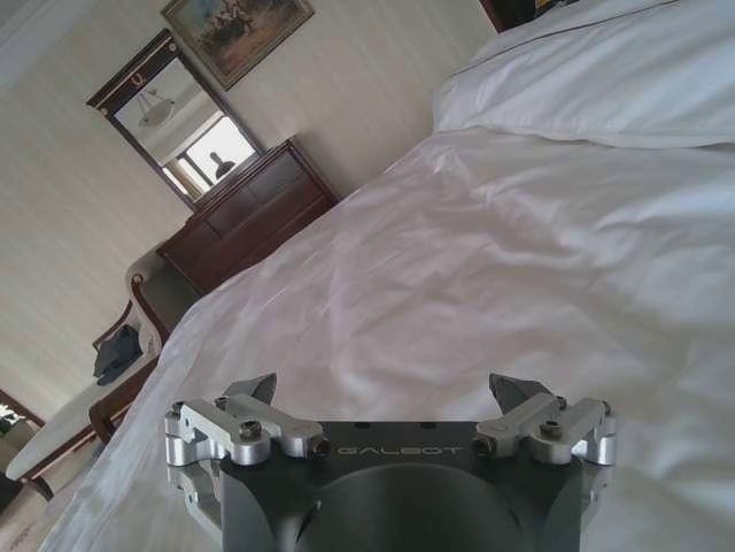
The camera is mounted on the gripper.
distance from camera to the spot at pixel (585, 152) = 61 cm
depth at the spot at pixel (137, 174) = 321 cm
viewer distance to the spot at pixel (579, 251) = 44 cm
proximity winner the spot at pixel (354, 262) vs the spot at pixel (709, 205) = The spot at pixel (709, 205)
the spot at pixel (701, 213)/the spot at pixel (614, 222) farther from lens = The spot at pixel (614, 222)
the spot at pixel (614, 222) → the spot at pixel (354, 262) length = 46 cm
